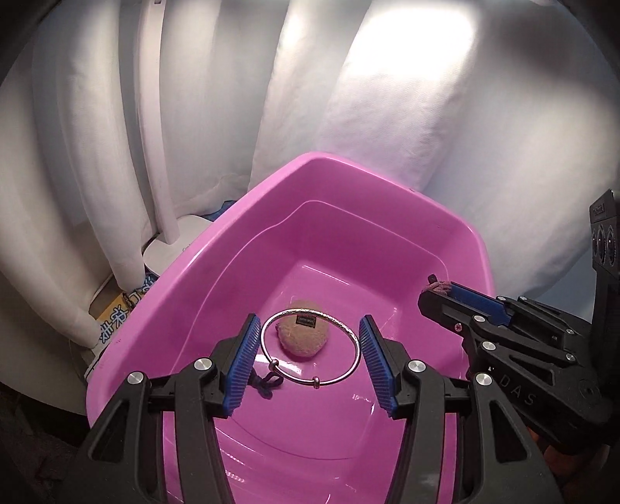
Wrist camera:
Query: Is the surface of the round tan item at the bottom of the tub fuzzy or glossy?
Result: Fuzzy
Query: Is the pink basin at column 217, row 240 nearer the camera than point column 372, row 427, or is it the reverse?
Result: The pink basin at column 217, row 240 is closer.
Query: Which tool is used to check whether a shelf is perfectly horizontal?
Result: A spirit level
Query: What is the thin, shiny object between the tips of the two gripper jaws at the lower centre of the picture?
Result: A silver metal ring or bangle
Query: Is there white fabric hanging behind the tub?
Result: Yes, white fabric hangs behind the tub.
